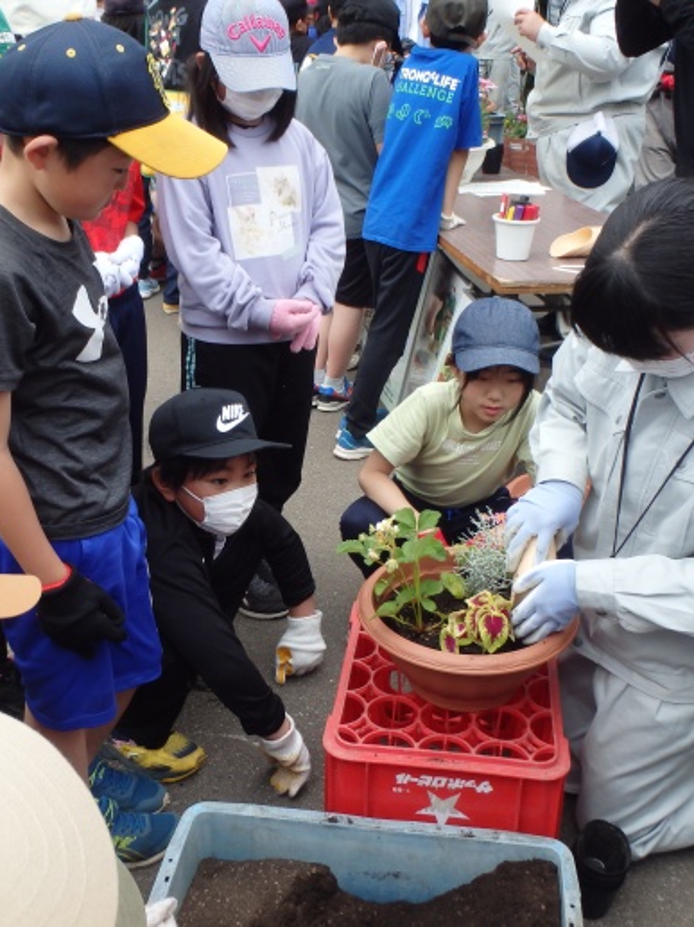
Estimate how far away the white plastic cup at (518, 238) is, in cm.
378.5
